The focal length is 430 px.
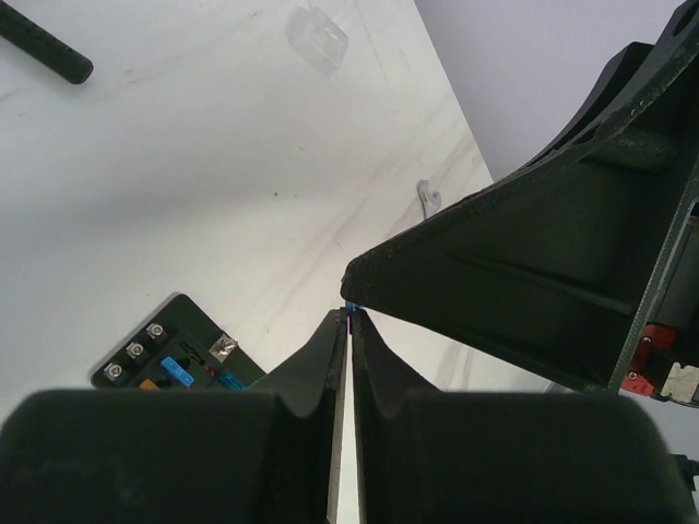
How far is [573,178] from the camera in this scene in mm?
111

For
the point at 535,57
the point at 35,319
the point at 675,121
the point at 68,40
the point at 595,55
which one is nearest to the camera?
the point at 675,121

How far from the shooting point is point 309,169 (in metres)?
0.378

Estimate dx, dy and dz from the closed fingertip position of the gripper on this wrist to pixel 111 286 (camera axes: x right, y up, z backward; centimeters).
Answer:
(-12.8, 0.5, -9.1)

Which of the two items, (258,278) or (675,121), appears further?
(258,278)

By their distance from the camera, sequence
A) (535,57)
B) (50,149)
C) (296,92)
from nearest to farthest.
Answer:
(50,149), (296,92), (535,57)

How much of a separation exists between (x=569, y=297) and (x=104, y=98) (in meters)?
0.292

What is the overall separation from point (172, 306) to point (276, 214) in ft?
0.377

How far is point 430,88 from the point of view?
1.931 feet

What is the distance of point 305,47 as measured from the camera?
0.424 metres

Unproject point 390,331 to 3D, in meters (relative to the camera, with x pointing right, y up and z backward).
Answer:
(0.036, -0.060, -0.380)

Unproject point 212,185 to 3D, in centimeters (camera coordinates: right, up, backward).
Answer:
(-9.8, 5.7, -30.6)

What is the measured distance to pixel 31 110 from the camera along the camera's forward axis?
0.241m

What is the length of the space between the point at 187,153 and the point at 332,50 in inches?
8.38

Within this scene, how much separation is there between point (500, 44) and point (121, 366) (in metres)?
0.667

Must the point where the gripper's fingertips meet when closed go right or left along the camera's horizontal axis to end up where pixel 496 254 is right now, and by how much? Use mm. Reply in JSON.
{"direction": "right", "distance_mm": 48}

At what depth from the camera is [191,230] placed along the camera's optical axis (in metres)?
0.284

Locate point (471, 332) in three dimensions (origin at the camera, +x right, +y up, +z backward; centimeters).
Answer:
(3.5, -2.0, -12.4)

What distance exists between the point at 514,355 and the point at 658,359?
0.111ft

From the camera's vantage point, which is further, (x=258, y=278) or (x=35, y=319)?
(x=258, y=278)

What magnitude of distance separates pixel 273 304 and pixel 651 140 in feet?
0.818

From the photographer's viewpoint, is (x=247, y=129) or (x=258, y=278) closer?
(x=258, y=278)

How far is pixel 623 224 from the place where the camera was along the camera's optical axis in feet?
0.360

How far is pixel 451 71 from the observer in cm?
69.2

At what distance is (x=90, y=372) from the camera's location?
8.67 inches

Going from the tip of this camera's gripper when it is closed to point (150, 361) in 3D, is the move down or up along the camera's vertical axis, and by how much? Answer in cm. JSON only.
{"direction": "down", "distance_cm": 3.4}

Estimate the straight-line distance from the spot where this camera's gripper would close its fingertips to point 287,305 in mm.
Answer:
171
